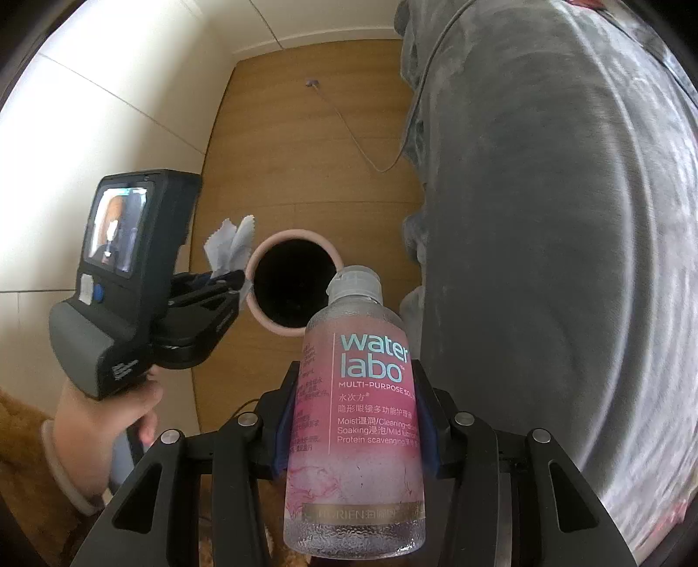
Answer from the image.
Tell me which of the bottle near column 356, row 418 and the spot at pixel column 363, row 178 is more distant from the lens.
It's the spot at pixel column 363, row 178.

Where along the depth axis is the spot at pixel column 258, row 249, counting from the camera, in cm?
Close to 43.0 cm.

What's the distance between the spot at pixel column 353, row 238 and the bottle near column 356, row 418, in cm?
~59.0 cm

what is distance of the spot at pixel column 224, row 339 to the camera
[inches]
It's 27.4 in away.

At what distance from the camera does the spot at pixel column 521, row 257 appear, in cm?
Depth: 12.0 cm.

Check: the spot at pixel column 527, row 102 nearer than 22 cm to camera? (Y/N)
Y

